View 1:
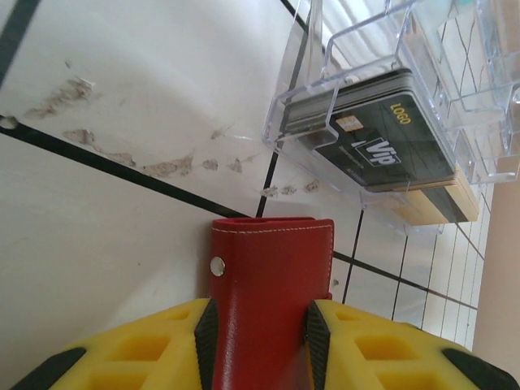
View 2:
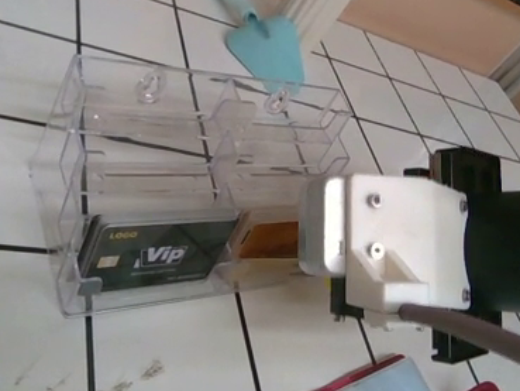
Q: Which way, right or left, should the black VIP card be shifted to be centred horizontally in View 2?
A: right
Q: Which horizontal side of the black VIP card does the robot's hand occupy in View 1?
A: left
